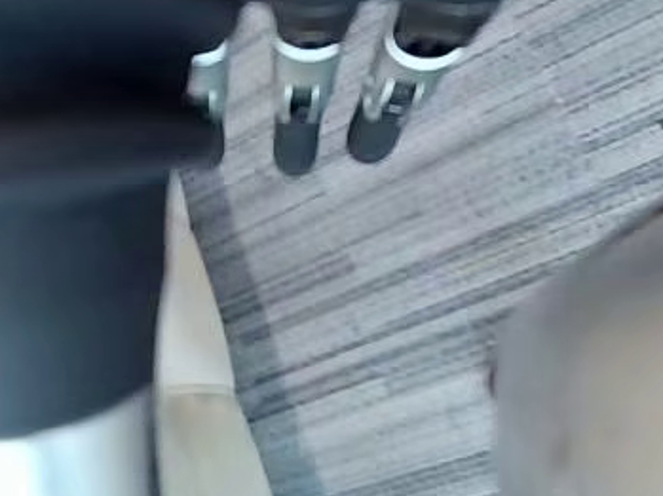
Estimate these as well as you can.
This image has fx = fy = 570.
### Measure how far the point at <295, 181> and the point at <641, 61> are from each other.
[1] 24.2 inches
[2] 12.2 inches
2

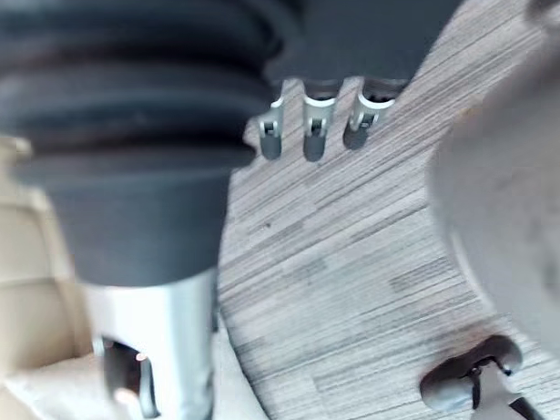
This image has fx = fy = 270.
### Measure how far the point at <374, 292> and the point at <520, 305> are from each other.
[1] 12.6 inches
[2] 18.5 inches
2

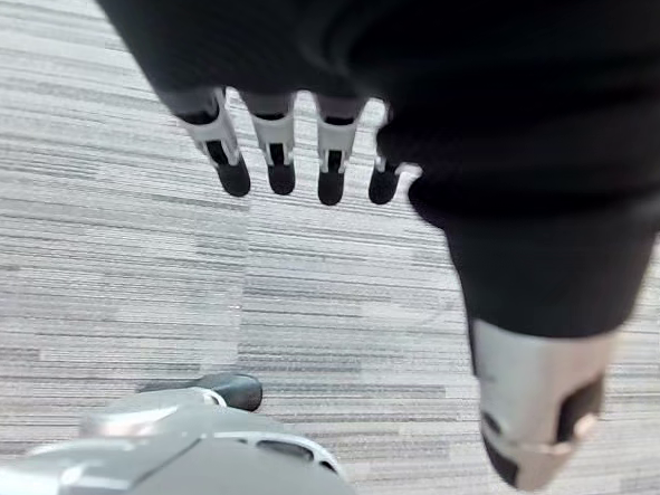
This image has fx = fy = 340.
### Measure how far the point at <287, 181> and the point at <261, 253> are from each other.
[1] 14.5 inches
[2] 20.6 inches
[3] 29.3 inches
1

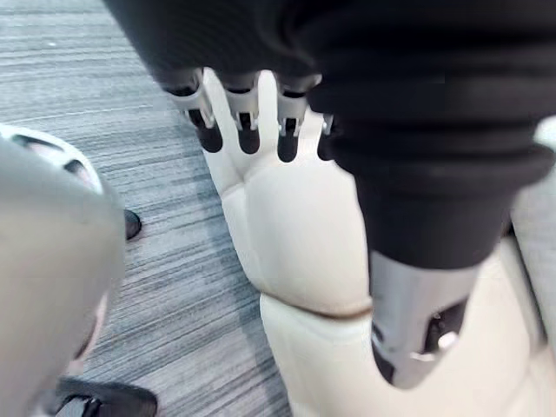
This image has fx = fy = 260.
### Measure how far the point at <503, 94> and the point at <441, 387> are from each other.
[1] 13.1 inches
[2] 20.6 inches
1

